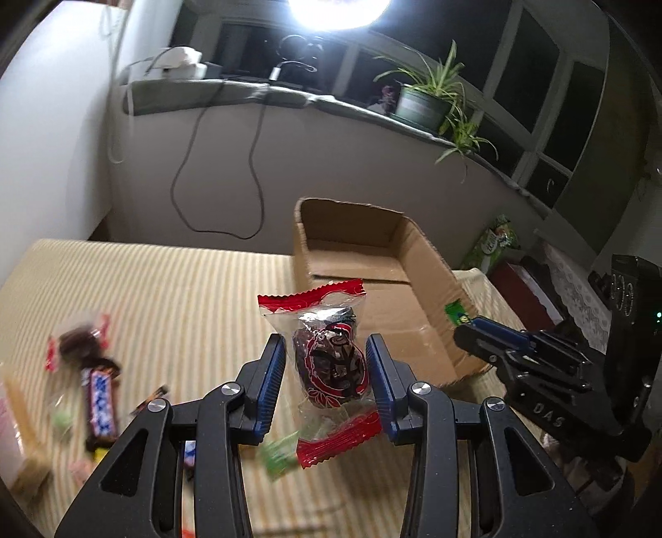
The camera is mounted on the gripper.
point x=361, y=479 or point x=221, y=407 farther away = Point x=361, y=479
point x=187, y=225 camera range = 55.2 centimetres
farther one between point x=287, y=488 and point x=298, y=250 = Point x=298, y=250
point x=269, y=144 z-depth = 48.6 centimetres
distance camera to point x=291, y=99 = 43.1 centimetres
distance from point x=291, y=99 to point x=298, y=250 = 37.2 centimetres
